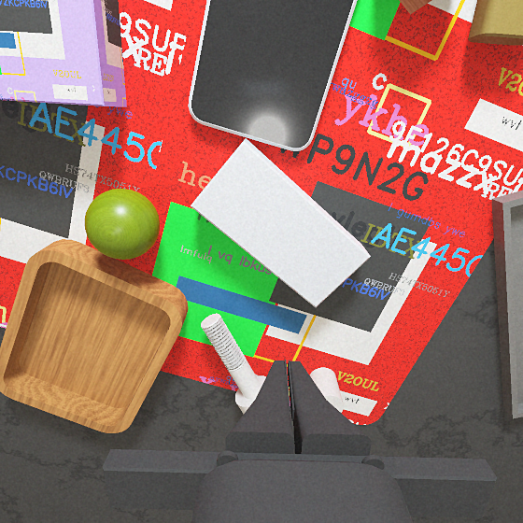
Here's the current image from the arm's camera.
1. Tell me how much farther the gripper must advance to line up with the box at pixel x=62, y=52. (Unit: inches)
3.4 in.
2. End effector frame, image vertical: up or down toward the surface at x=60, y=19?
Up.
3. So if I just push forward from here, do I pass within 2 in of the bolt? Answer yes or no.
No.
